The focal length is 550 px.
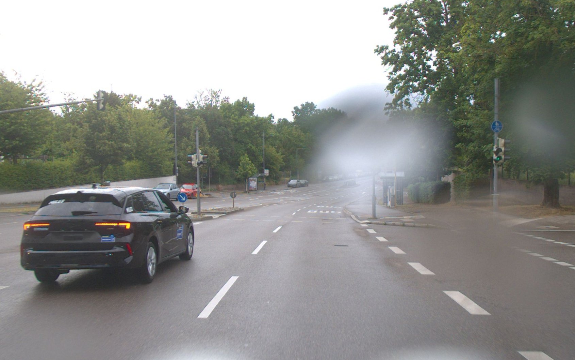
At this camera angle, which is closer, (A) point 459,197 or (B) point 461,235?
(B) point 461,235

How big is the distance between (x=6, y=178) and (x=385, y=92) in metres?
27.6

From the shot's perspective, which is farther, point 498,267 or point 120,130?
point 120,130

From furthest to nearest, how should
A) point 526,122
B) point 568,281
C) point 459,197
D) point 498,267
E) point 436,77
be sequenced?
point 436,77, point 459,197, point 526,122, point 498,267, point 568,281

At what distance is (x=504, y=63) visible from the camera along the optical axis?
2170 centimetres

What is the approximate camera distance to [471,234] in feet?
57.9

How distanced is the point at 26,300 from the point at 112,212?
1557 millimetres

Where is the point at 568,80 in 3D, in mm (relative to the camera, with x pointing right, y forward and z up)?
(10474, 20210, 3517)

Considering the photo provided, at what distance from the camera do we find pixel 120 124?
4318 centimetres

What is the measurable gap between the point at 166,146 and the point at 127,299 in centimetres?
6008

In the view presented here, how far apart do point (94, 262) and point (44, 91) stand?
4253 cm

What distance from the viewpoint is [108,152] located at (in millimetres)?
41262

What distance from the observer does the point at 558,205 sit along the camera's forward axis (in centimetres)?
2395

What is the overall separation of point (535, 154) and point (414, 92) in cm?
1624

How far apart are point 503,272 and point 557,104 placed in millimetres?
13683

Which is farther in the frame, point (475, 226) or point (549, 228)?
point (475, 226)

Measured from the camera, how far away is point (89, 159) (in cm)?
4150

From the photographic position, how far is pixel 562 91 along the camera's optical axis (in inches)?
960

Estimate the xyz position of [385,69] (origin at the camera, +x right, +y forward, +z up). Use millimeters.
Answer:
(6807, 37953, 7273)

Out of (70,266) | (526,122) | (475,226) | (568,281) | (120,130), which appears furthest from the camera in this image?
(120,130)

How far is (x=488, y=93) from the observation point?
2552cm

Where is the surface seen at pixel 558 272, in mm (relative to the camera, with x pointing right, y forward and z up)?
(5037, 10033, -1629)

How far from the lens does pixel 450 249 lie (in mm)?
13532
